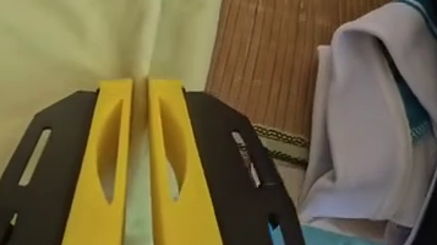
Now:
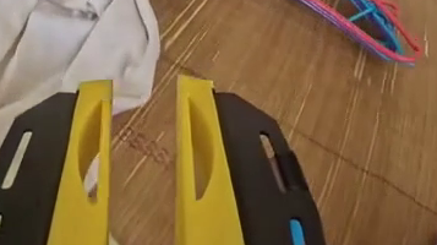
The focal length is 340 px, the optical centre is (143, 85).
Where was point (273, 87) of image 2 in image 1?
out of view
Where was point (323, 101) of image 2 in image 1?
out of view
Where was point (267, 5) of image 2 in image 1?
out of view
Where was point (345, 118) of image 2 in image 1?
out of view
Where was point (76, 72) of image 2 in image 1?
out of view
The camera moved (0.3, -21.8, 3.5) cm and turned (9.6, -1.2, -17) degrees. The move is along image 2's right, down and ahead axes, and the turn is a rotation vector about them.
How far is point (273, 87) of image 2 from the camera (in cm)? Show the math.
Same point in image 1: out of view, so can't triangulate
Depth ≈ 40.2 cm
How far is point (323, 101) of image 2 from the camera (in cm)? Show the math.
Same point in image 1: out of view, so can't triangulate
Depth ≈ 39.1 cm
